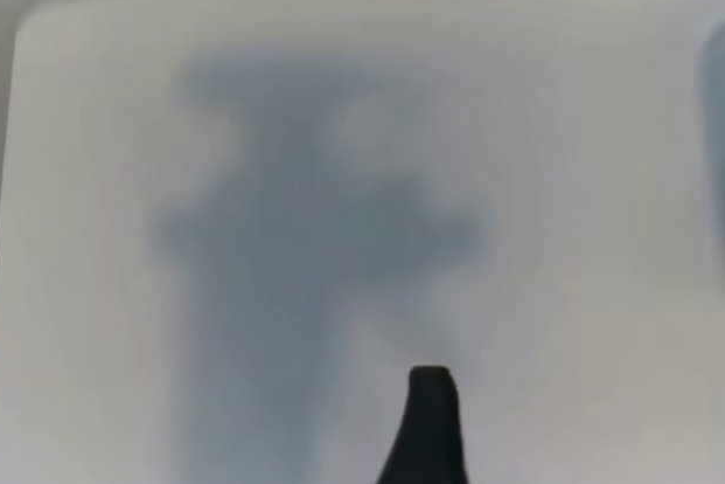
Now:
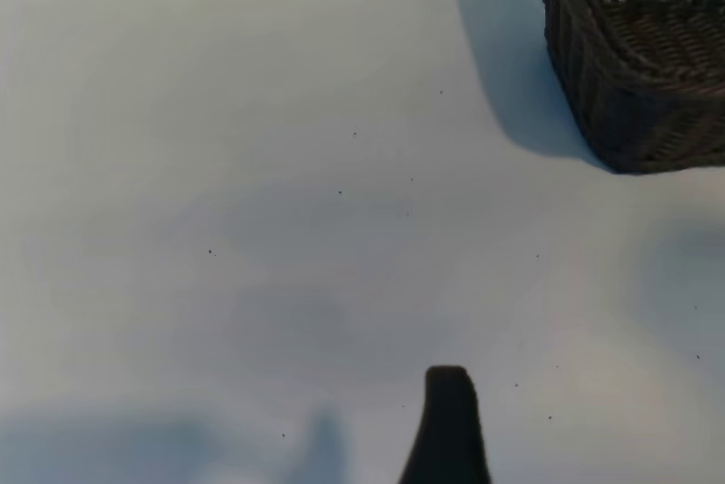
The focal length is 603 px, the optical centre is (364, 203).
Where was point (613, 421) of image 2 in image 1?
out of view
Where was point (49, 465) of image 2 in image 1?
out of view
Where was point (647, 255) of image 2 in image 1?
out of view
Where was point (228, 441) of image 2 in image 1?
out of view
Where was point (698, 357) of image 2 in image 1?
out of view
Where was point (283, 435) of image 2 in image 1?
out of view
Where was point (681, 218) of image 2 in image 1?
out of view
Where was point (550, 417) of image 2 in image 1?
out of view
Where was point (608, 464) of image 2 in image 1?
out of view
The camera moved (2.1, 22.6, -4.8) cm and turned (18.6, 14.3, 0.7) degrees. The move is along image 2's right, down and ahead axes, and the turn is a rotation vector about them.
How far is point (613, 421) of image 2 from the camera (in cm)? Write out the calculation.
Match in image 1: out of view, so can't triangulate
Depth by eye ~ 28.4 cm
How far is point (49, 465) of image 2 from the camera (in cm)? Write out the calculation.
Match in image 1: out of view, so can't triangulate
Depth by eye ~ 26.2 cm
